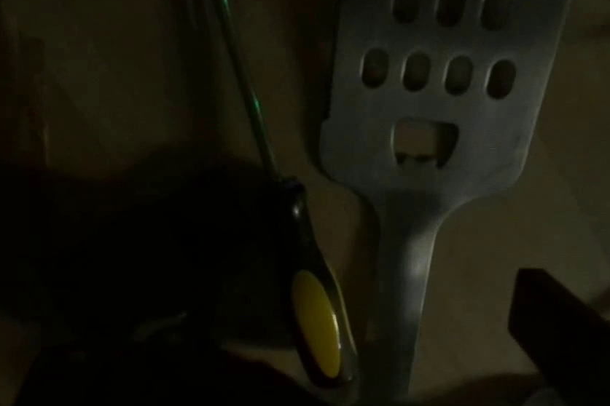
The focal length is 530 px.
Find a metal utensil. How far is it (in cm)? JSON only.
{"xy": [439, 30], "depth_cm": 21.5}
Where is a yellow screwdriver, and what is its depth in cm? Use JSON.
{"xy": [312, 295], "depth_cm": 22.6}
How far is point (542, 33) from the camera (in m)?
0.21
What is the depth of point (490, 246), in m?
0.24
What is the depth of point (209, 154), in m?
0.24
